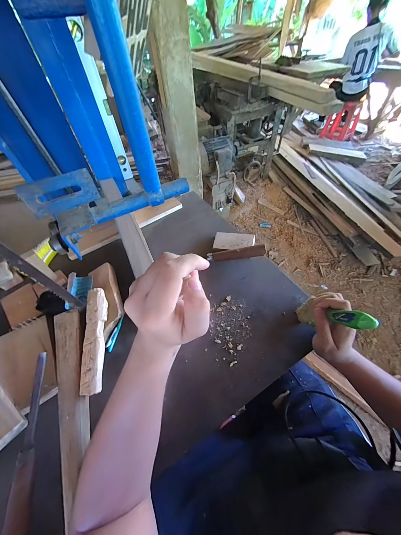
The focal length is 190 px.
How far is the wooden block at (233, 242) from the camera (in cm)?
56.8
